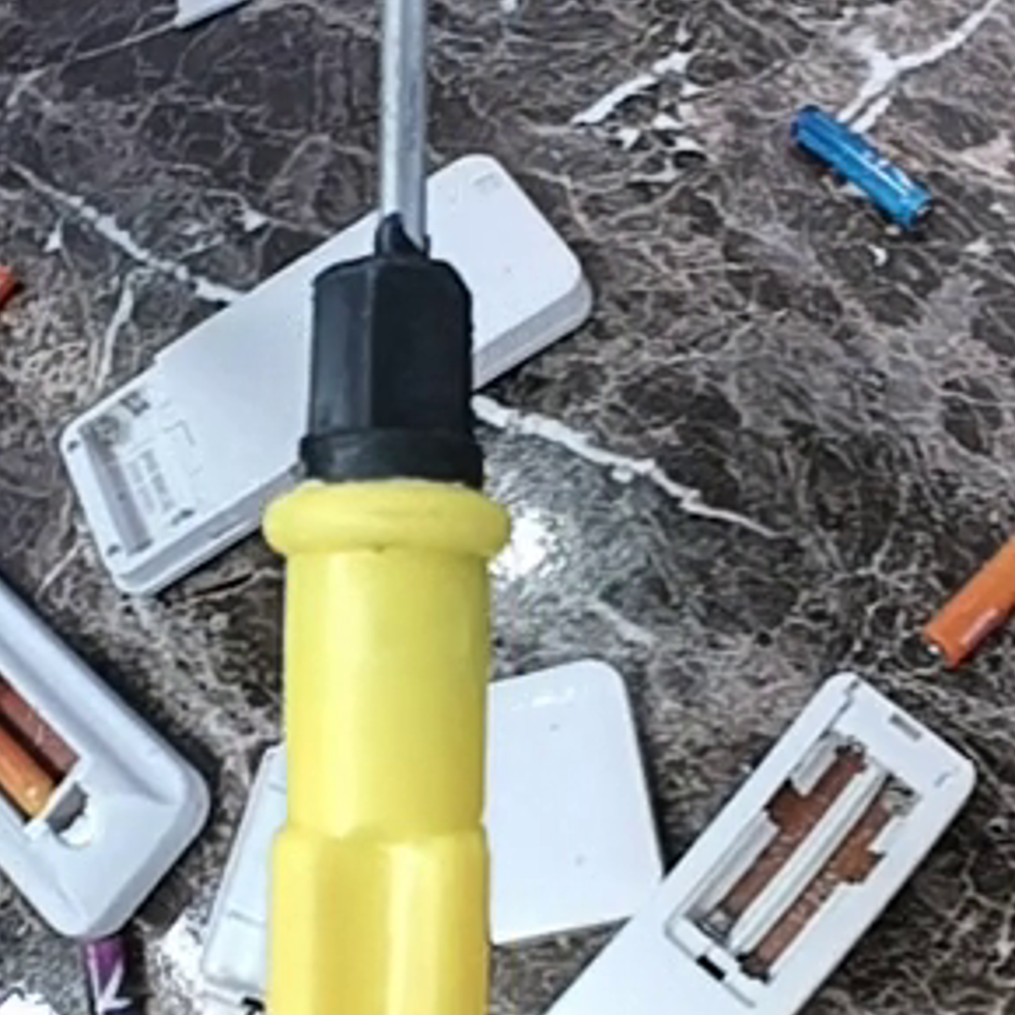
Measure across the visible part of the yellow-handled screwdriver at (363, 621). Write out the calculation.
Real size ≈ 1.4 cm
Opposite edges: (288, 621), (488, 621)
Size in the image = 488 − 288 = 200 px
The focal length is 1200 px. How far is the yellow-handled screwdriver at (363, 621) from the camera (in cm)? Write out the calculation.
Depth = focal length × real size / size in the image = 1200 × 1.4 / 200 = 8.4 cm
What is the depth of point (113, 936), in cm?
26.5
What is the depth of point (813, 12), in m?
0.293
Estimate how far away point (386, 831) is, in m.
0.083
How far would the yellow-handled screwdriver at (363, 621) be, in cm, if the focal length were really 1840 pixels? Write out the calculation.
Depth = focal length × real size / size in the image = 1840 × 1.4 / 200 = 12.9 cm
